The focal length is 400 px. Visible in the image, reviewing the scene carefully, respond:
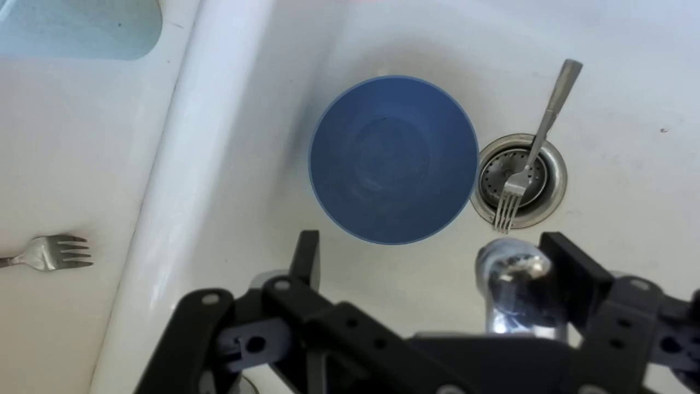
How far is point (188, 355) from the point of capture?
0.09 m

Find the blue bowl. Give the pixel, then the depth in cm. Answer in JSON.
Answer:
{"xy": [394, 158], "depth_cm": 46.5}

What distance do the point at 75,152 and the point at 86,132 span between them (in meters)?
0.02

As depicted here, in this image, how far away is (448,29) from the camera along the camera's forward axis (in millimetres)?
431

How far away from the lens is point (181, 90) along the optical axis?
277mm

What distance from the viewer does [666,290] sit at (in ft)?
1.55

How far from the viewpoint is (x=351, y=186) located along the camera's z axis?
0.46 m

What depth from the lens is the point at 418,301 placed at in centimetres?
47.9

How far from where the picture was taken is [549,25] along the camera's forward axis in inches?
16.84

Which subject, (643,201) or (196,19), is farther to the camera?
(643,201)

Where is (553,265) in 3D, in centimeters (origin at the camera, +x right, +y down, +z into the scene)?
(7.0, 2.3, 14.0)

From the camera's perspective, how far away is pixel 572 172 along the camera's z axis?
467 millimetres

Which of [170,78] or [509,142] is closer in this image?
[170,78]

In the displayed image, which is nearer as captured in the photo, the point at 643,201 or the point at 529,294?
the point at 529,294

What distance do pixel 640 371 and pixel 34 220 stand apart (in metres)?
0.38

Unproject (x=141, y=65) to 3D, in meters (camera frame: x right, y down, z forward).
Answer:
(-0.148, -0.094, 0.282)

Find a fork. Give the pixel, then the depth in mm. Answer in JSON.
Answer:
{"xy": [547, 117], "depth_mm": 453}

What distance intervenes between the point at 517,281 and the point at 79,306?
33.1 cm

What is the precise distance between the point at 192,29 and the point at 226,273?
7.95 inches
